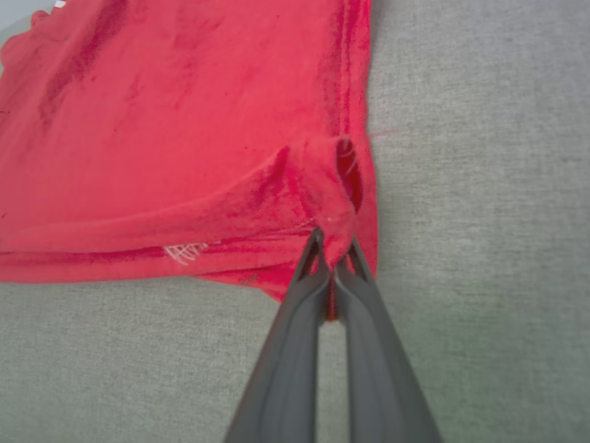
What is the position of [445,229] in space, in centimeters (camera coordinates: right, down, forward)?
(6.4, 0.3, 12.1)

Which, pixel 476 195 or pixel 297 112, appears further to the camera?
pixel 297 112

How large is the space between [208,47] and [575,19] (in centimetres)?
21.4

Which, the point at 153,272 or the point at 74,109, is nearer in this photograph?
the point at 153,272

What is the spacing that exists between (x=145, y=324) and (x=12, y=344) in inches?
3.99

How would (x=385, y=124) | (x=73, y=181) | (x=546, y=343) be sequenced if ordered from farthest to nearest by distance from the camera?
(x=73, y=181)
(x=385, y=124)
(x=546, y=343)

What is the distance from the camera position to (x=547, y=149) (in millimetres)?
115

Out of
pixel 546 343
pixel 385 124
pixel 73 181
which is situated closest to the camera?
pixel 546 343

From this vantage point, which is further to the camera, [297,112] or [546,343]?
[297,112]

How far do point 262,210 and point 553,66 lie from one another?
0.502ft

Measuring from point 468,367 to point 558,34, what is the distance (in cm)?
16.2

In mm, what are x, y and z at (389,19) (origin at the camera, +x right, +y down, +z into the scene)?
(54, -116, 165)

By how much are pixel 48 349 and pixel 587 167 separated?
285 millimetres

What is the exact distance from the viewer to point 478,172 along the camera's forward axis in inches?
4.80

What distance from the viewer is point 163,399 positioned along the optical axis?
0.148 m

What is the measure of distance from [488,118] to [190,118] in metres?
0.167

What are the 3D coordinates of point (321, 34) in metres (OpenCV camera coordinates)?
(0.015, -0.105, 0.166)

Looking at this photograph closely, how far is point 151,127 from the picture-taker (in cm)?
20.2

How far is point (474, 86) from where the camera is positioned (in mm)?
134

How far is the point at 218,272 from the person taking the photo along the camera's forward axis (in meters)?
0.155

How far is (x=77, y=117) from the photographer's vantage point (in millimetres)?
232

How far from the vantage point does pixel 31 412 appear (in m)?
0.175

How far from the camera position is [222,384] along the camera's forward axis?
0.454ft
